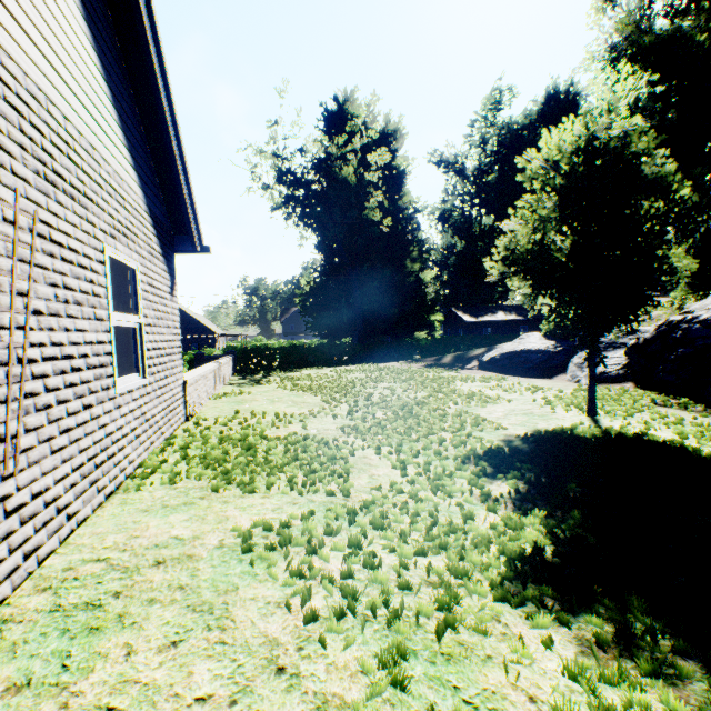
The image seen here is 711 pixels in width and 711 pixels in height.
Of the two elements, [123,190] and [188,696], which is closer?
[188,696]

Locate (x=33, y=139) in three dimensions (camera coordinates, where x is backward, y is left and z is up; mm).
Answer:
(-2660, 2407, 1617)

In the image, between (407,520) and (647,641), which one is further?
(407,520)

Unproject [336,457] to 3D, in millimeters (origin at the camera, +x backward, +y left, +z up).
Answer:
(-4512, 247, -1290)

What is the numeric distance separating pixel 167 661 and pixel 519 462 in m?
3.82

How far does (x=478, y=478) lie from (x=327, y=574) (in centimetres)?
226

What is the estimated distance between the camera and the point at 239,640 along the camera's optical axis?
1.68 metres

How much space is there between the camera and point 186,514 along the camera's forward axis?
3025 millimetres

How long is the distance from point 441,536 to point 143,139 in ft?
21.1

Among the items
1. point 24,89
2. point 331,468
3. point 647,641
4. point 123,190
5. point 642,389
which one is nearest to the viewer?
point 647,641

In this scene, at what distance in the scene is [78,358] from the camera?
10.2 feet

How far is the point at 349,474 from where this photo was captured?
3.95 meters

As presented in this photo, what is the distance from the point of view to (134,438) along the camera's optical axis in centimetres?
426

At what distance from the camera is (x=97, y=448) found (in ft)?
11.0

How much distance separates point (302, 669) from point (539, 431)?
15.7 ft

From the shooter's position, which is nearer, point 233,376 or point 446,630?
point 446,630

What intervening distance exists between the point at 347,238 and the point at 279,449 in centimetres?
2937

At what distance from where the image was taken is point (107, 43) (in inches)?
162

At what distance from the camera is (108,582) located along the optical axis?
2.22 meters

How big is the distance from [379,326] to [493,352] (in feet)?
62.3

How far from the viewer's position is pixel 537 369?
11.4 m

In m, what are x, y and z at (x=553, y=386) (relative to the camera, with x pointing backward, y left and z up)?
(-9.50, -5.30, -0.82)

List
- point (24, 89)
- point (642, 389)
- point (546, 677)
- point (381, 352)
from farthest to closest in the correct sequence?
1. point (381, 352)
2. point (642, 389)
3. point (24, 89)
4. point (546, 677)
